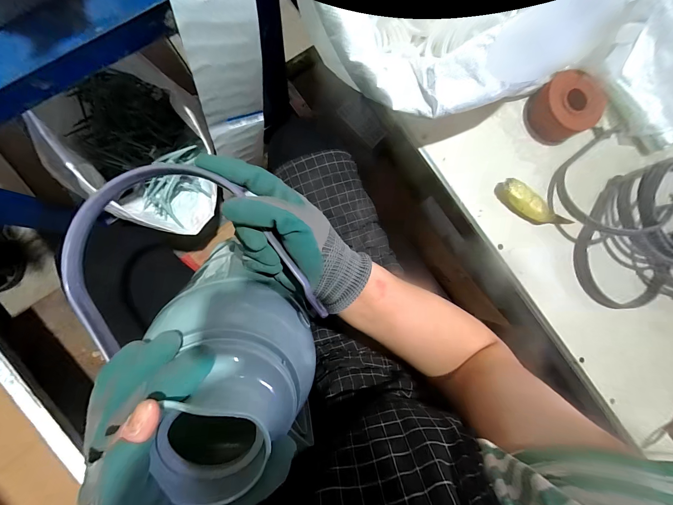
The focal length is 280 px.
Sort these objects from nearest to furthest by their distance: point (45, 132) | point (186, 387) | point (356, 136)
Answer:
point (186, 387) → point (45, 132) → point (356, 136)

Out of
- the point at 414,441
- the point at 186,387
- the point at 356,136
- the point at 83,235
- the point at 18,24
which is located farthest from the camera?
the point at 356,136

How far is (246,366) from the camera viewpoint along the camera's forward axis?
0.623 feet

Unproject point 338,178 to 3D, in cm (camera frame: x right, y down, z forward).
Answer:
(0.3, -10.6, 40.6)

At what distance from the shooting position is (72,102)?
0.728 m

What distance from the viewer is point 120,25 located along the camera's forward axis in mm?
360

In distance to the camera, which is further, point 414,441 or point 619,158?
point 619,158

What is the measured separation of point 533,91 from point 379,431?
570 mm

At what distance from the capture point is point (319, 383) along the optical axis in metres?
0.365

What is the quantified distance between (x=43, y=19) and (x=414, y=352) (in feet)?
1.958

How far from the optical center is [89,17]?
352 millimetres

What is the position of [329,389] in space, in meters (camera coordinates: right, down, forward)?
(-0.008, 0.167, 0.347)

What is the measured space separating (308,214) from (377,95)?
20.0cm

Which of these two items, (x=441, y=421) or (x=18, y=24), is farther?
(x=18, y=24)

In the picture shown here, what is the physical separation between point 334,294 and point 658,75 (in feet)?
2.394

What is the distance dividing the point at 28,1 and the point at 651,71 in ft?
3.065

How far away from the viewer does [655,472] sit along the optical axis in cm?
15.9

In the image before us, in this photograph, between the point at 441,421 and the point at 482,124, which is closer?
the point at 441,421

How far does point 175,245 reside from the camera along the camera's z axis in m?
0.879

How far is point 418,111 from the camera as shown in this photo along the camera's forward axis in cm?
36.8

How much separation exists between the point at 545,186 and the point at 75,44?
0.715 m

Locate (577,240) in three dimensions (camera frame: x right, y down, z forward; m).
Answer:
(0.421, -0.022, 0.495)

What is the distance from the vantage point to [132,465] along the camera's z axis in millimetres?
129
